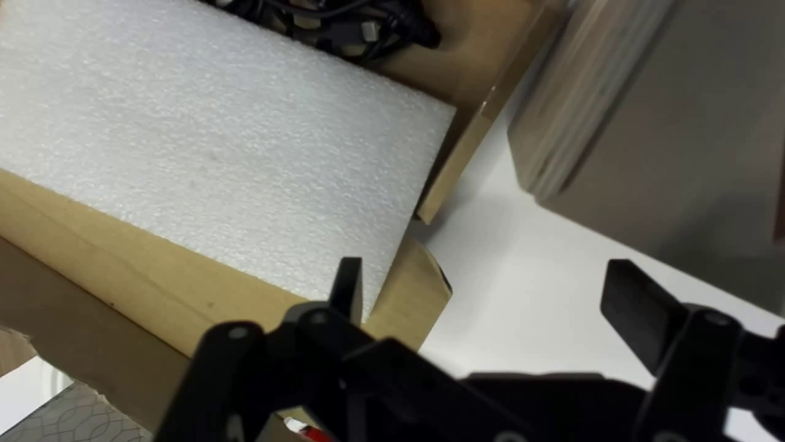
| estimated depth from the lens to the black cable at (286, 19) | 228 mm |
